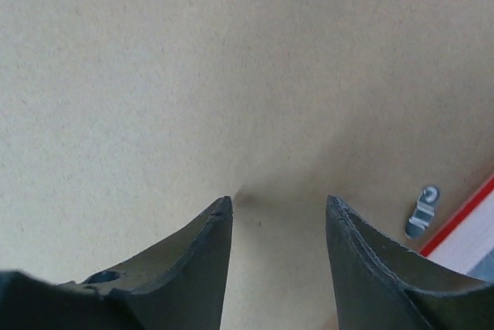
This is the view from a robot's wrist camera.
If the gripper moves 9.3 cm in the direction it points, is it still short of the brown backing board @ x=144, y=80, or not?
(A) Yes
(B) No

B

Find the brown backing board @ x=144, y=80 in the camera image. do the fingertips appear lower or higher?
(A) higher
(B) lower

B

